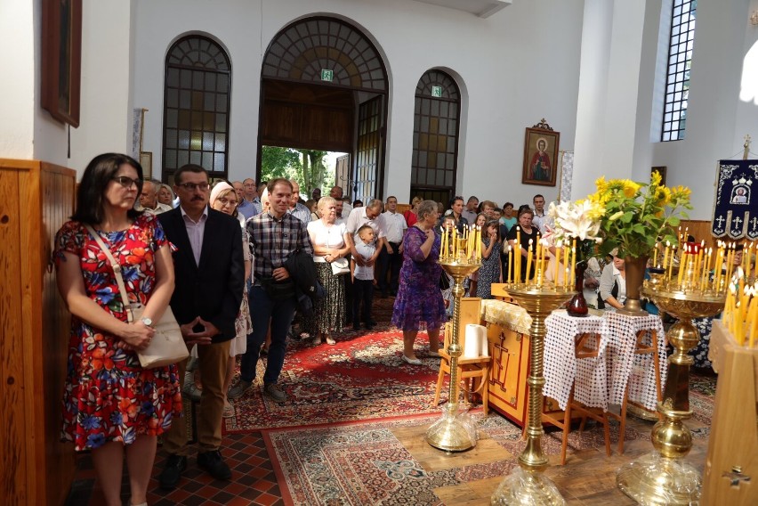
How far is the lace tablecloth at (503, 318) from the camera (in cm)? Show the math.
Edge pixels: (480, 306), (531, 323)
Real span ~ 39.6 cm
Span in pixels = sqrt((531 - 480)**2 + (323 - 306)**2) = 54 px
Focal length ~ 550 px
Distance = focal length * real span / span in pixels = 550 * 39.6 / 54 = 403.3 cm
